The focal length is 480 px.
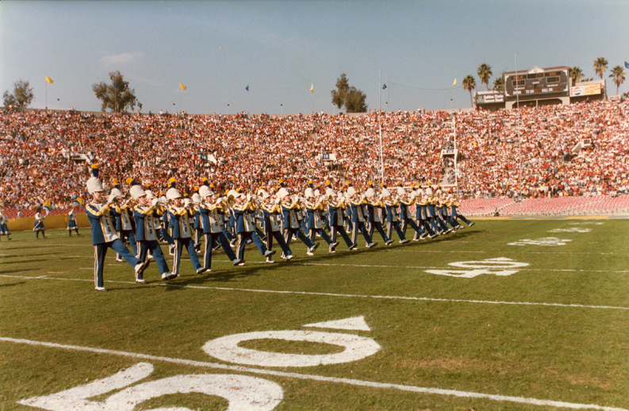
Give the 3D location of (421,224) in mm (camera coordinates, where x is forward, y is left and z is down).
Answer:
(17703, -3911, 710)

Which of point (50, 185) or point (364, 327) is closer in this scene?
point (364, 327)

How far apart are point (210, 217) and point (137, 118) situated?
43744 mm

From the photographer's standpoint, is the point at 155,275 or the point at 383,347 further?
the point at 155,275

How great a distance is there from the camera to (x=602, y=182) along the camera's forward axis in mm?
36375

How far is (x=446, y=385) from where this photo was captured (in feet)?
12.7

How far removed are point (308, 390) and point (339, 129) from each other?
159 feet

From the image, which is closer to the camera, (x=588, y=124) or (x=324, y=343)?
(x=324, y=343)

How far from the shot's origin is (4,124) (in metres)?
43.2

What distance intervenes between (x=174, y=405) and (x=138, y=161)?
43.1 m

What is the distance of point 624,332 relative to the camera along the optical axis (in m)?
5.12

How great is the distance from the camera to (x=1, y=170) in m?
38.6

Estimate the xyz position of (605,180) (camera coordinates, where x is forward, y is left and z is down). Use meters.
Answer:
(36.47, -21.90, -1.88)

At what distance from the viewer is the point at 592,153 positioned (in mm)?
40406

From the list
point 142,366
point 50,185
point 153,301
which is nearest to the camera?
point 142,366

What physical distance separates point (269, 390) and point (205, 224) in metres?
7.11

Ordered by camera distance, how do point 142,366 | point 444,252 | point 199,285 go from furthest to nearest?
point 444,252 > point 199,285 > point 142,366

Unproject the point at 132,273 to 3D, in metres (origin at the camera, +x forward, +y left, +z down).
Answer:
(10.78, 4.06, 1.51)

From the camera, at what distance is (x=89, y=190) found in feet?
27.7

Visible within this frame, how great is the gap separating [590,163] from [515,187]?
6627mm

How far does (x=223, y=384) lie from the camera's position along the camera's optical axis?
4.01 metres

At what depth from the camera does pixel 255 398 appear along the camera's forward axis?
372cm

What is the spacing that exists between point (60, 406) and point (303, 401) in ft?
6.09
